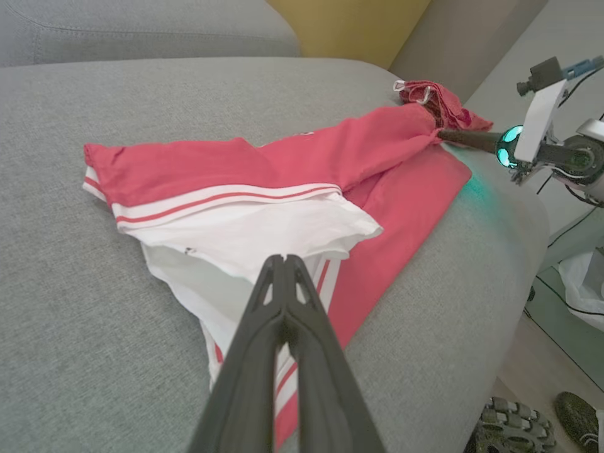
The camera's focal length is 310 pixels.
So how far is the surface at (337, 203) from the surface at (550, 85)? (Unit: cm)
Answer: ~26.9 centimetres.
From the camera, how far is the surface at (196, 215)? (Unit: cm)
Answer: ~18.3 centimetres.
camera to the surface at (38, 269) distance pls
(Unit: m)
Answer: ~0.150 metres.
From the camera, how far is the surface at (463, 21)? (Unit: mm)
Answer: ~784 millimetres.
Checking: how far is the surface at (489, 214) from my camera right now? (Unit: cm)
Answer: ~41.6 centimetres.
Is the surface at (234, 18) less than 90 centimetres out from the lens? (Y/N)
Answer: Y.
